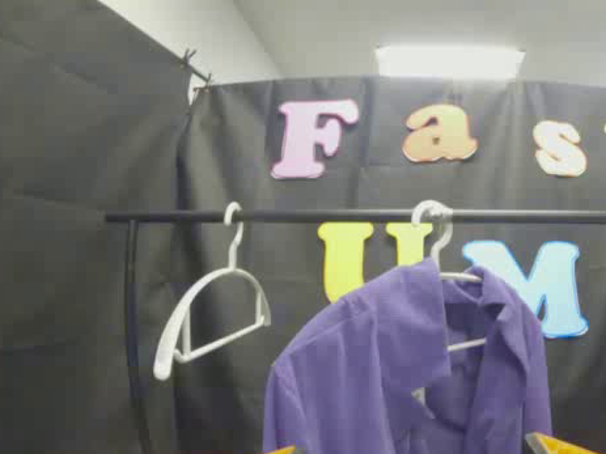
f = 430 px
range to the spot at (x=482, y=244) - 1.051 m.
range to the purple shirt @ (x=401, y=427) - 0.465 m.
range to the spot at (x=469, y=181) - 1.173 m.
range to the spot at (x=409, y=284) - 0.456 m.
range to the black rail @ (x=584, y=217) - 0.432 m.
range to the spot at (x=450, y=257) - 1.084 m.
